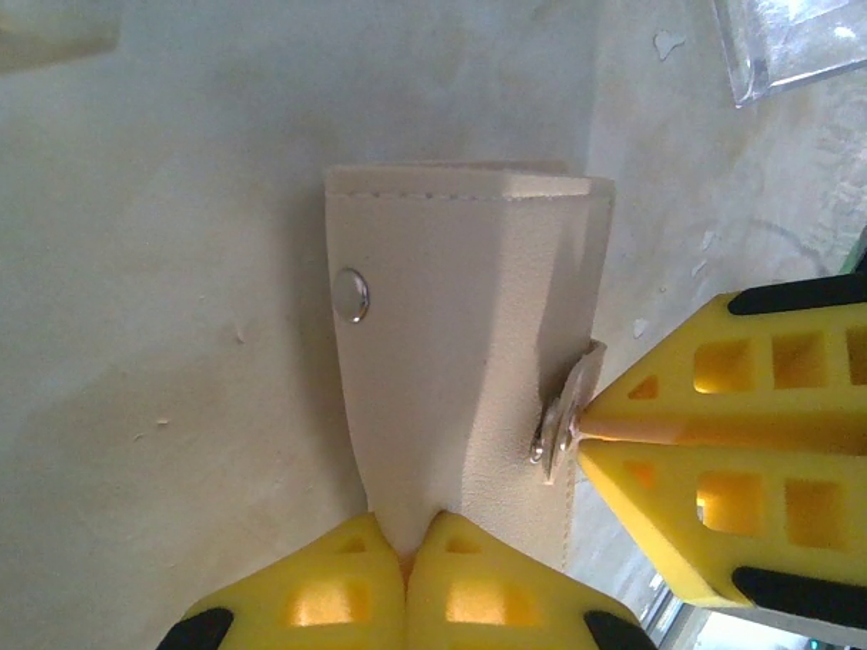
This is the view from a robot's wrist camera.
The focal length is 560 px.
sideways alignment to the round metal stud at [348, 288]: 0.008 m to the left
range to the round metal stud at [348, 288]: 0.073 m
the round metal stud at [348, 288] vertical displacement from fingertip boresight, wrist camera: 0.047 m up
